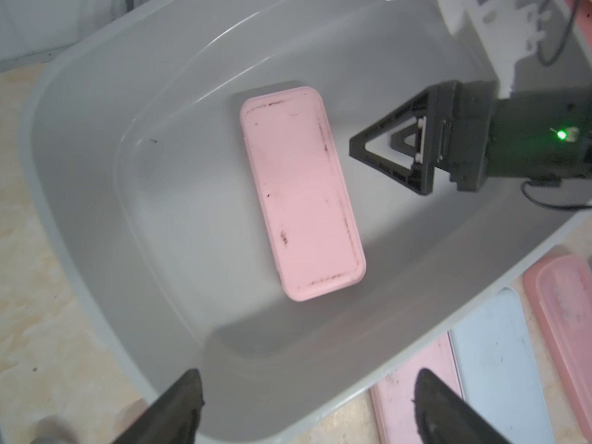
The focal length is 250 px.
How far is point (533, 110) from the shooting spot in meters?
0.15

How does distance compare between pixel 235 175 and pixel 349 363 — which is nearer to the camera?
pixel 349 363

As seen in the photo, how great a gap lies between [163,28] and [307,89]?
139 mm

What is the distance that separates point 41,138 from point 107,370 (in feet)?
0.69

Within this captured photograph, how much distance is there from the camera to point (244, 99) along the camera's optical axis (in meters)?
0.29

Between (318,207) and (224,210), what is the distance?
101 millimetres

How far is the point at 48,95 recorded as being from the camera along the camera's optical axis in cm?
19.5

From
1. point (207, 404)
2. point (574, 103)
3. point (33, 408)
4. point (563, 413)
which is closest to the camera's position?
point (574, 103)

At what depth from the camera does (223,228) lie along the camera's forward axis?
0.27 meters

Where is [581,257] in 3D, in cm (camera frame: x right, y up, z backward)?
(35.1, -4.0, -30.0)

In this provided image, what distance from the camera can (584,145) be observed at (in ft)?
0.46

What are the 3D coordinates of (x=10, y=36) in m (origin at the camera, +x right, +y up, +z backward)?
(-0.271, 0.166, -0.247)

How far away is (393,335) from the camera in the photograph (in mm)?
217

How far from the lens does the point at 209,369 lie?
24.2 centimetres

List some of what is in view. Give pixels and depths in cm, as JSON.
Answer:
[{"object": "green light", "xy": [562, 134], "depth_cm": 14.4}]

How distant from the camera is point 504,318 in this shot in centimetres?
25.8

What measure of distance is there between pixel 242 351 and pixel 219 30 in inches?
12.01

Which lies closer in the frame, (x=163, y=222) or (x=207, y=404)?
(x=207, y=404)
